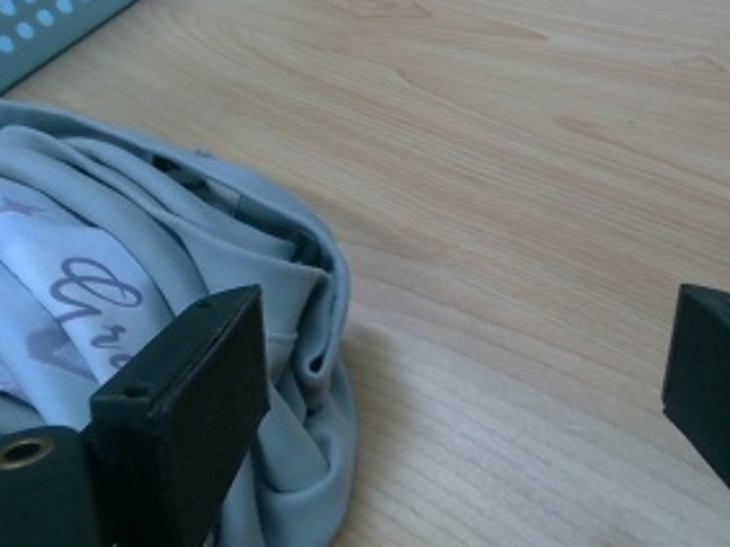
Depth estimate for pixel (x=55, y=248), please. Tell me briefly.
About 0.144 metres from the camera.

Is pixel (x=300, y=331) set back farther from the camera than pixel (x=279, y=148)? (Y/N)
N

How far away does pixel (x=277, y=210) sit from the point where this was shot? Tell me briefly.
Roughly 0.167 metres from the viewpoint.

